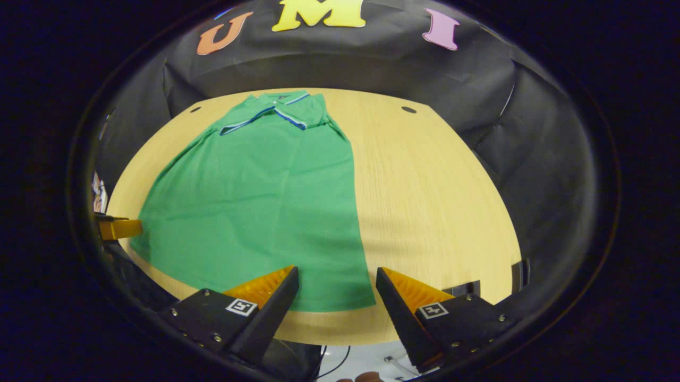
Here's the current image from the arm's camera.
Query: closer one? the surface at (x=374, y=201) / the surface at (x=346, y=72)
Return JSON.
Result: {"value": "surface at (x=374, y=201)"}
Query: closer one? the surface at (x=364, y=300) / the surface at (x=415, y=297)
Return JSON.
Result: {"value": "surface at (x=415, y=297)"}
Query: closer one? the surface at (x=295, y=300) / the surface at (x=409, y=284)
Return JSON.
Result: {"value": "surface at (x=409, y=284)"}
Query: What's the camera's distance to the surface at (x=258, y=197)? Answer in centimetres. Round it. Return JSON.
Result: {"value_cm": 20}
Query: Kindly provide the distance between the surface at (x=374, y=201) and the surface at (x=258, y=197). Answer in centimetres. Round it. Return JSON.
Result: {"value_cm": 15}
